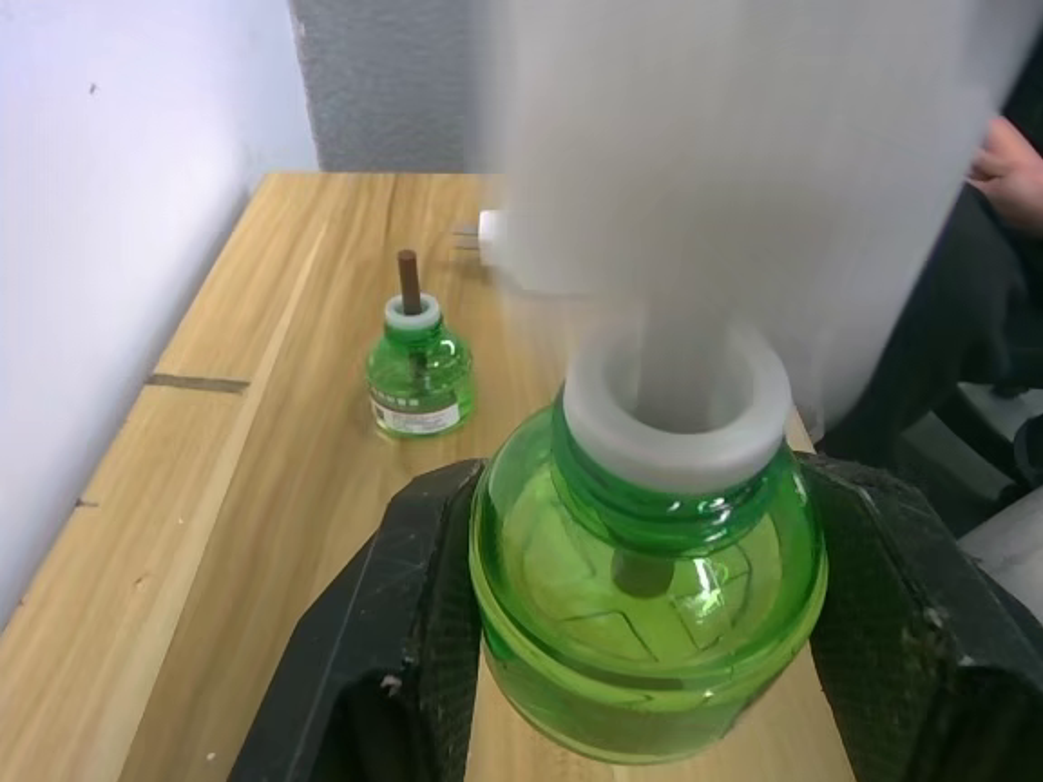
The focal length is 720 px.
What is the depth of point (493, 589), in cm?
7.7
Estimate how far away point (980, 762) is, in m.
0.06
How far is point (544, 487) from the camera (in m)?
0.07
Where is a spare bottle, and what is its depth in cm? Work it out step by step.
Location: (417, 370)
Opposite edges: (373, 348), (460, 338)
Size in the image = sqrt((460 - 373)^2 + (348 - 338)^2) = 88 px
True size: about 3.4 cm
Depth = focal length * true size / size in the image = 720 * 3.4 / 88 = 27.8 cm
